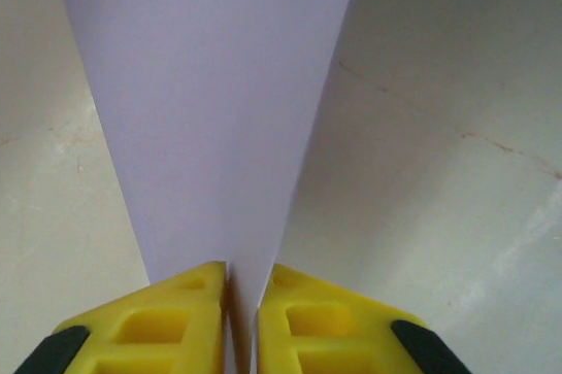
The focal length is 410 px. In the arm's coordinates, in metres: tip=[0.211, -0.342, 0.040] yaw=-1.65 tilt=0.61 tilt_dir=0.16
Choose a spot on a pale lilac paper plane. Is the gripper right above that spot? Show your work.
Pale lilac paper plane: pixel (205, 0)
Going straight down, the gripper lands at: (246, 271)
Gap right in the picture ≈ -0.010 m
Gap up in the picture ≈ 0.074 m
Picture right, in the arm's axes = (cos(yaw), sin(yaw)) = (cos(-1.65), sin(-1.65)) = (-0.079, -0.997)
Picture up, in the arm's axes = (-sin(yaw), cos(yaw)) = (0.997, -0.079)
Move = gap right * picture right + gap up * picture up = -0.010 * (-0.079, -0.997) + 0.074 * (0.997, -0.079) = (0.075, 0.004) m
New position = tip + move = (0.211, -0.342) + (0.075, 0.004) = (0.286, -0.338) m
Length of the move = sqrt(0.075^2 + 0.004^2) = 0.075 m
Lined up (within 0.02 m)? 0.075 >= 0.02, so no
